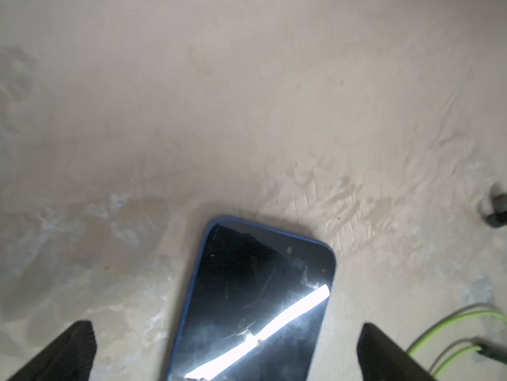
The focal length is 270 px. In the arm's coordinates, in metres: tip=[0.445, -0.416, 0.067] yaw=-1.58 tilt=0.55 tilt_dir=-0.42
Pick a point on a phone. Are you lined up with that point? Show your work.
Phone: at (255, 325)
Spot straight below the gripper: (214, 300)
Offset right in the image ≈ 0.021 m
Offset up in the image ≈ -0.015 m
Image right, in the arm's axes = (cos(yaw), sin(yaw)) = (cos(-1.58), sin(-1.58)) = (-0.009, -1.000)
Image up, in the arm's axes = (-sin(yaw), cos(yaw)) = (1.000, -0.009)
Move = offset right · image right + offset up · image up = 0.021 · (-0.009, -1.000) + (-0.015) · (1.000, -0.009) = (-0.015, -0.021) m
Goal = tip + move = (0.445, -0.416) + (-0.015, -0.021) = (0.430, -0.437) m
Distance to move = √((-0.015)² + (-0.021)²) = 0.026 m
Lined up (within 0.02 m)? 0.026 ≥ 0.02, so no
